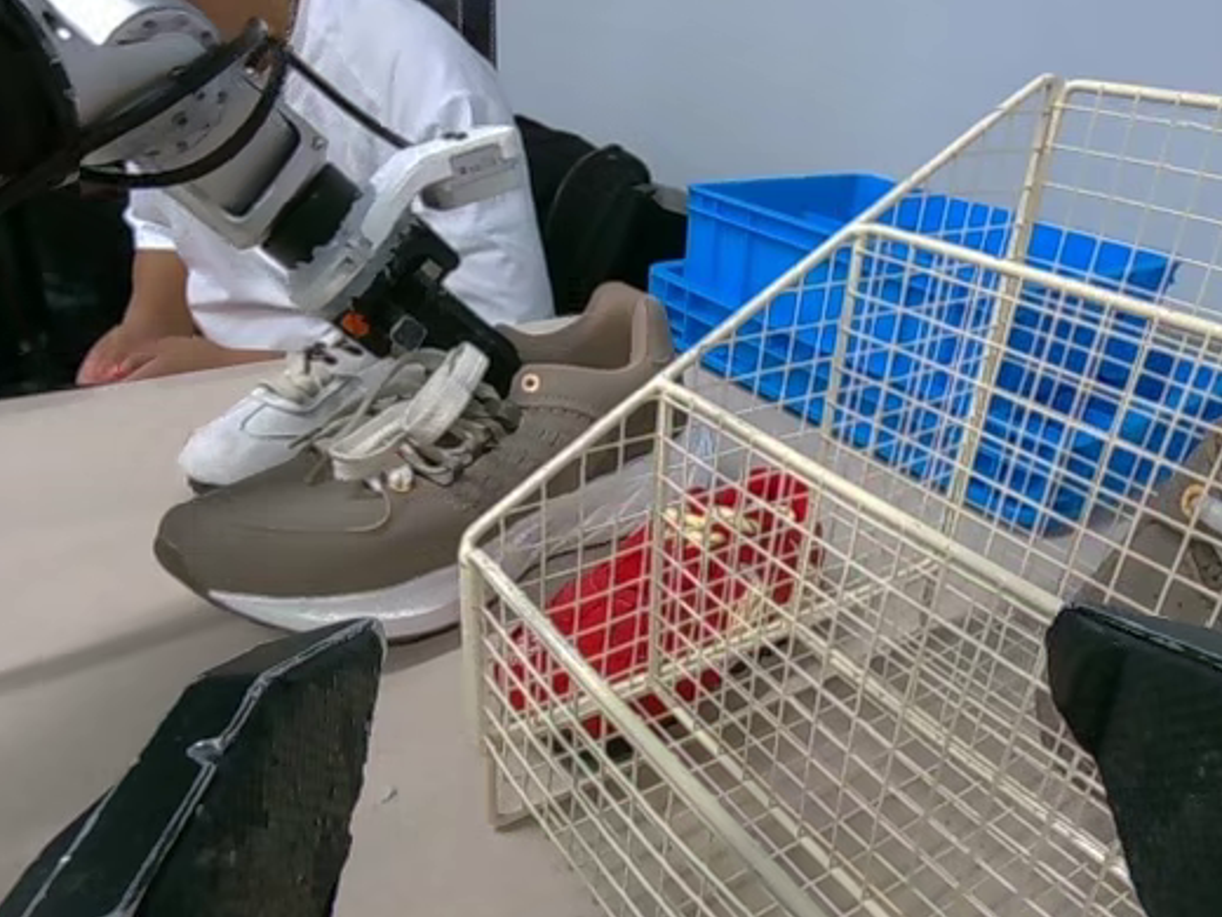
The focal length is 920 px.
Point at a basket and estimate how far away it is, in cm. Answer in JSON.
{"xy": [797, 758], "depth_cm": 33.1}
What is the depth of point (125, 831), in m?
0.060
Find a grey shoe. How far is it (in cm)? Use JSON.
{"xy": [348, 530], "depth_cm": 33.9}
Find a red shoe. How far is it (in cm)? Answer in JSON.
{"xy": [609, 612], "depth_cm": 33.2}
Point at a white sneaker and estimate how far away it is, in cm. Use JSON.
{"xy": [323, 382], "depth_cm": 41.4}
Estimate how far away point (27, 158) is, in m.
0.269
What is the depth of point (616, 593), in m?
0.337
